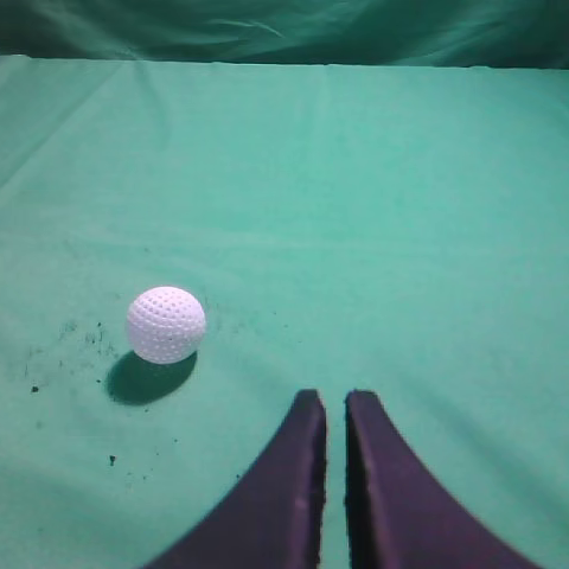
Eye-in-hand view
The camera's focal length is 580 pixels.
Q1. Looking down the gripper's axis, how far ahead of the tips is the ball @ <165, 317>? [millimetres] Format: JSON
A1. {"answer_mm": 156}

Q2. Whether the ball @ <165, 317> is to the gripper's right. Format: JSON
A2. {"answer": false}

